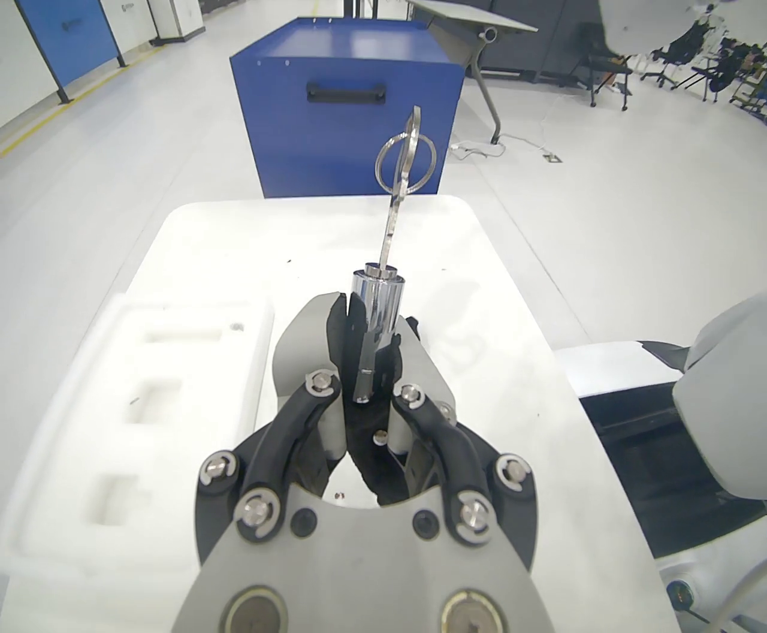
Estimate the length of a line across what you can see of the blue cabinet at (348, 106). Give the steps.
Actual span ≈ 40.5 cm
Endpoints: (241, 109), (457, 103)
Span in the image = √((457 - 241)² + (109 - 103)²) = 216 px
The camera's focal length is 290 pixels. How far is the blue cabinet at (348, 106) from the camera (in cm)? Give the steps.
Depth = focal length · actual span / span in the image = 290 · 40.5 / 216 = 54.4 cm
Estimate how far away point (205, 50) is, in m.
3.910
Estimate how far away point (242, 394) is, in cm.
29.3
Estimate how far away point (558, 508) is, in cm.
26.8
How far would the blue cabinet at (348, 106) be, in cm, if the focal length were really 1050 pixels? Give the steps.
Depth = focal length · actual span / span in the image = 1050 · 40.5 / 216 = 196.9 cm
